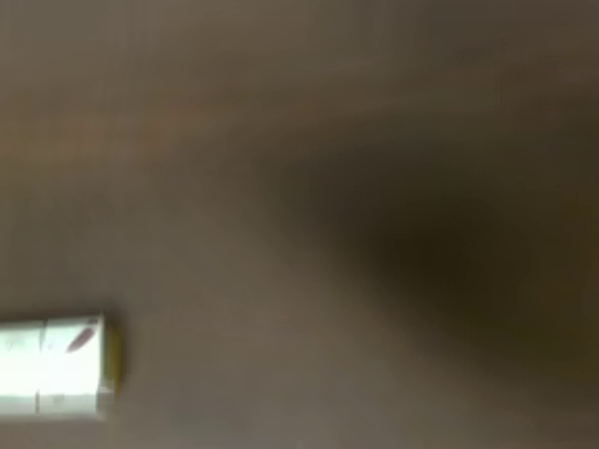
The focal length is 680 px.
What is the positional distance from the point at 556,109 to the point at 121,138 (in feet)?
0.73

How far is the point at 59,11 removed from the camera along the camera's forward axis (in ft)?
1.35

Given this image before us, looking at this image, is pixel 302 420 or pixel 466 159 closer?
pixel 302 420

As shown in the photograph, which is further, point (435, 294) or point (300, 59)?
point (300, 59)

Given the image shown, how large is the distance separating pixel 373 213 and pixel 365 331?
0.06m

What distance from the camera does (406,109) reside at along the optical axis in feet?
1.23

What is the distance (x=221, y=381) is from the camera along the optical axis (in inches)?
12.88

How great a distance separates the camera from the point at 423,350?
1.079ft

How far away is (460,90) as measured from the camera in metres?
0.38

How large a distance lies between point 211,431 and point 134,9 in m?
0.25

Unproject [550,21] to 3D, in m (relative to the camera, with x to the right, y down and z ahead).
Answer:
(0.124, -0.102, 0.386)

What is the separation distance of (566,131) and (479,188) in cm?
5.0

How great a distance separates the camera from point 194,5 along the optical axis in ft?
1.33

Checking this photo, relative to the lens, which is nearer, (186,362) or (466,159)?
(186,362)

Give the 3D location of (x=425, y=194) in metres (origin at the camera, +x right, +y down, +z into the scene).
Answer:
(0.060, -0.014, 0.357)

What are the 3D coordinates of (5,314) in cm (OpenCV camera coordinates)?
(-16.0, 4.9, 34.4)

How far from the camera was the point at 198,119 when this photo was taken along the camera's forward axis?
1.244 ft

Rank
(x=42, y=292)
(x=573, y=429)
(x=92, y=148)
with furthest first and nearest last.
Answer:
(x=92, y=148) → (x=42, y=292) → (x=573, y=429)

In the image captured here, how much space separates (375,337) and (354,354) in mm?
13

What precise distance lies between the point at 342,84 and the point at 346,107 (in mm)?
14

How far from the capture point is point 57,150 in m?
0.38

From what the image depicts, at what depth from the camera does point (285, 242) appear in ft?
1.15

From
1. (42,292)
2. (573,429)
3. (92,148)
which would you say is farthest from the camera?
(92,148)
